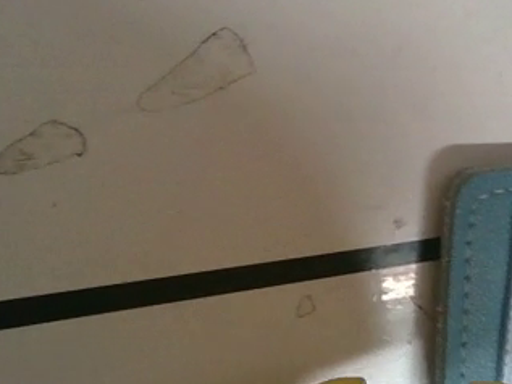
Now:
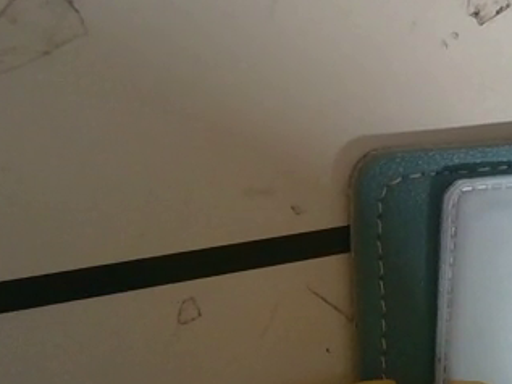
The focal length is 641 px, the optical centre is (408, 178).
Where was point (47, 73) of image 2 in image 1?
[220, 105]
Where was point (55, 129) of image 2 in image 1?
[221, 151]
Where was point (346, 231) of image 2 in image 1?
[437, 242]
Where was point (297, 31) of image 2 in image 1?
[414, 76]
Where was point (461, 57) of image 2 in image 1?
out of view
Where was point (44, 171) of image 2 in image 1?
[209, 186]
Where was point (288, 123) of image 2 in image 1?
[399, 151]
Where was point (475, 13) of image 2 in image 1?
out of view
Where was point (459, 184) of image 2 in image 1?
out of view
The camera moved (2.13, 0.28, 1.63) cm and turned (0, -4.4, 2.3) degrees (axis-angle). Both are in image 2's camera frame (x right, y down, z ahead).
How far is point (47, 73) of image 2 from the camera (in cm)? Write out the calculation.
Match in image 1: (220, 105)
Lens distortion: small
Corrected for the turn = (220, 105) rotated by (0, 4.4, -2.3) degrees = (270, 113)
Parallax in x = 270 - 47 = 223 px
Pixels from centre = 270 - 408 = -138 px
Depth = (focal length * move right - pixels from centre * move ahead) / parallax = (641 * 2.13 - (-138) * 1.63) / 223 = (1365.33 - (-224.94)) / 223 = 1590.27 / 223 = 7.1 cm
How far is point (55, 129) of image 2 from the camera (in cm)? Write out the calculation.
Match in image 1: (221, 151)
Lens distortion: small
Corrected for the turn = (221, 151) rotated by (0, 4.4, -2.3) degrees = (272, 158)
Parallax in x = 272 - 55 = 217 px
Pixels from centre = 272 - 408 = -136 px
Depth = (focal length * move right - pixels from centre * move ahead) / parallax = (641 * 2.13 - (-136) * 1.63) / 217 = (1365.33 - (-221.68)) / 217 = 1587.01 / 217 = 7.3 cm
